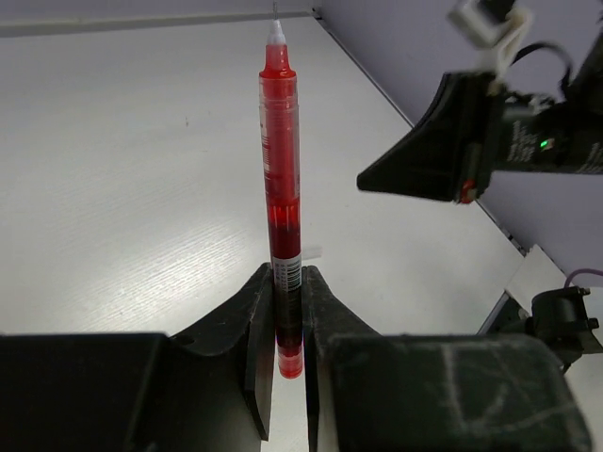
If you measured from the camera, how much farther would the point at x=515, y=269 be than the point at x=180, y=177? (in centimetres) approximately 22.8 centimeters
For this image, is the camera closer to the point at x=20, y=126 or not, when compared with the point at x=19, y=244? no
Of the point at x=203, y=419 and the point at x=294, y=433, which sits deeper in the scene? the point at x=294, y=433
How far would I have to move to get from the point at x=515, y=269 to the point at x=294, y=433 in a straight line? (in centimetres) approximately 54.1 centimeters
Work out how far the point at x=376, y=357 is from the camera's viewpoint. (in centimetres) approximately 3.2 centimeters
